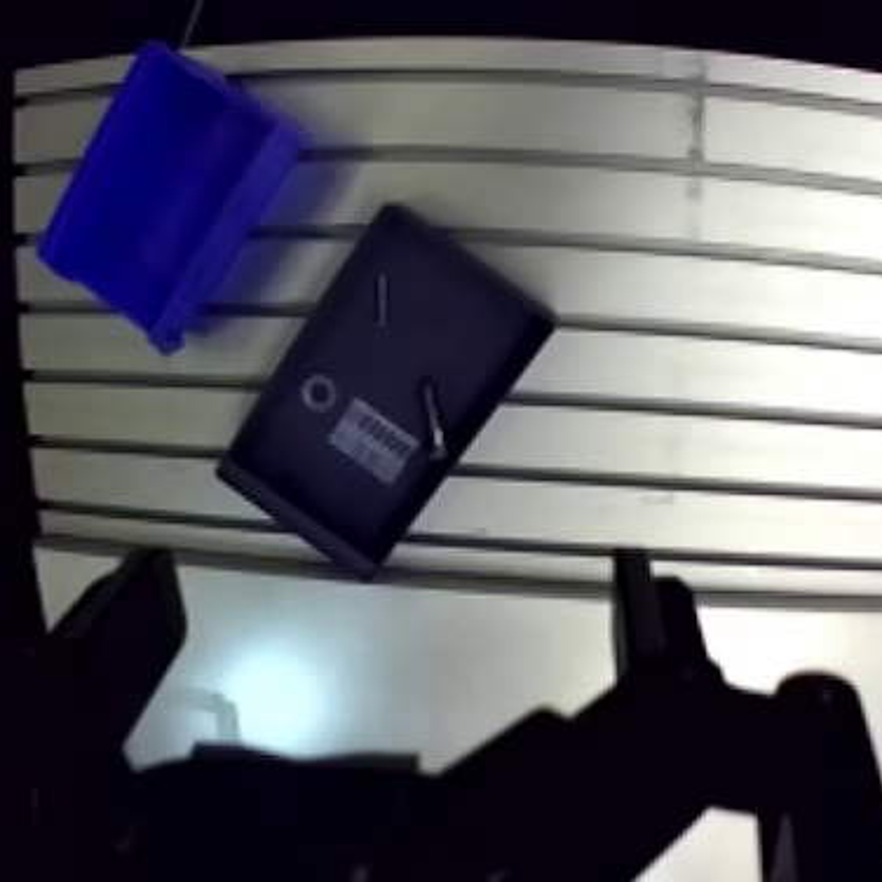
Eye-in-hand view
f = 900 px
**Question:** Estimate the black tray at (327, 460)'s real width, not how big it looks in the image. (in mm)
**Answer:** 129

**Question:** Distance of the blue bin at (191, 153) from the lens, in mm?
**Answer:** 523

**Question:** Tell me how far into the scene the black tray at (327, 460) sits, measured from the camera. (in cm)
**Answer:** 57.6

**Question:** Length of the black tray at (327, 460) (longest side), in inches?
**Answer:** 8.2

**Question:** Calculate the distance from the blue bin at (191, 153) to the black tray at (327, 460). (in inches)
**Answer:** 8.8

